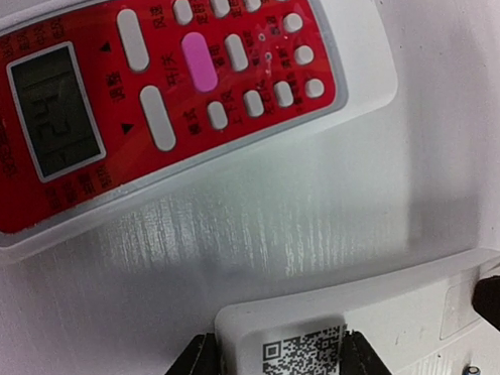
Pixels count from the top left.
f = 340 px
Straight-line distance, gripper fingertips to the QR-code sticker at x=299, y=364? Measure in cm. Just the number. 0.9
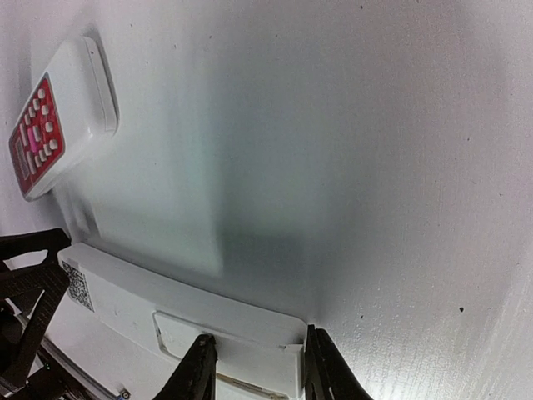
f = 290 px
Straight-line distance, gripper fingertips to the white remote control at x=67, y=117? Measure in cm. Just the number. 12.3
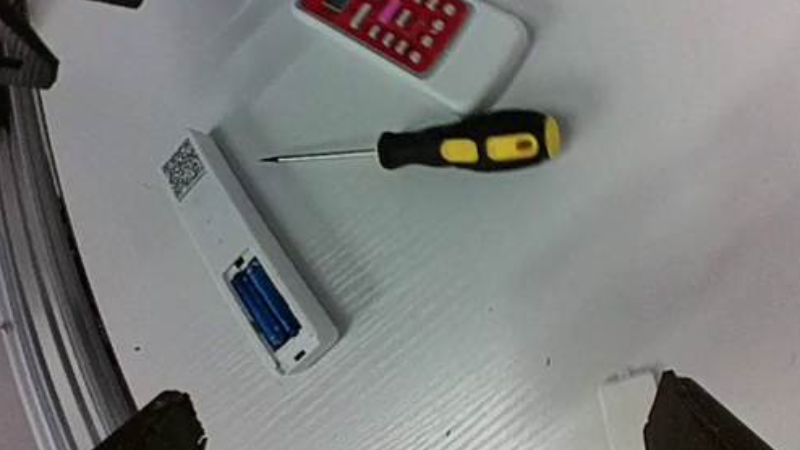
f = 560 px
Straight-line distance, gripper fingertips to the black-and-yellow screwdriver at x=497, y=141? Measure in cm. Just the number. 15.2
